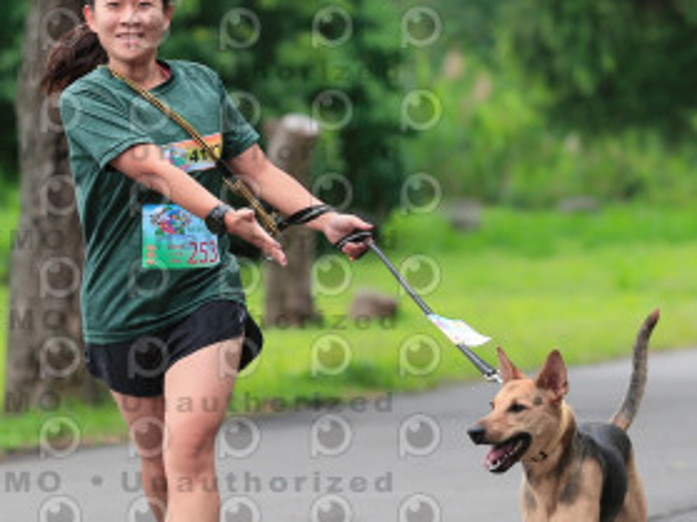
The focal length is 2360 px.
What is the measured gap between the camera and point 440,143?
48.5 m

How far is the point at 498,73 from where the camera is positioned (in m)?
56.4

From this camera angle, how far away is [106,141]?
744 cm

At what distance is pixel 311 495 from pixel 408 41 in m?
23.6

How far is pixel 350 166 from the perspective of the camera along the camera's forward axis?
35.2m

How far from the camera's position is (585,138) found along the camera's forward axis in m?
49.2

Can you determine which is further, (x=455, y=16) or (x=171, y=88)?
(x=455, y=16)

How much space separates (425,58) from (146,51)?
50.9 m

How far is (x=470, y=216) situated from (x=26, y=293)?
1098 inches

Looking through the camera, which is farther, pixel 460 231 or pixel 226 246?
pixel 460 231

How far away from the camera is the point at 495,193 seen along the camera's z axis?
50.0 meters

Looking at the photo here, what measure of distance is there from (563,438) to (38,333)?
8.13 m

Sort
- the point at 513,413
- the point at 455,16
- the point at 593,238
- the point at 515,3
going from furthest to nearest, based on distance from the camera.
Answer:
the point at 455,16, the point at 515,3, the point at 593,238, the point at 513,413

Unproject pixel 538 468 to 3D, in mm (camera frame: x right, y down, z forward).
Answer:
(597, 654, 7497)

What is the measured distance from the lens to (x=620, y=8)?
46.3m

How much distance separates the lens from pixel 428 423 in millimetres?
15120

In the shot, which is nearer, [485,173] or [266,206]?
[266,206]

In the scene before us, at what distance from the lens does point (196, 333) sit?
759 centimetres

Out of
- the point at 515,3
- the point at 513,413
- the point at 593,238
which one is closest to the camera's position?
the point at 513,413

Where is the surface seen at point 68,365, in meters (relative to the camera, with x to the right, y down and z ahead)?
(-1.82, 0.68, 15.30)

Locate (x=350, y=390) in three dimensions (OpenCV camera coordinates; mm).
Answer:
(18, 920, 16754)

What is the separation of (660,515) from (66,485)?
10.1ft

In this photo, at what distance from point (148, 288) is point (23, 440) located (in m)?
6.40
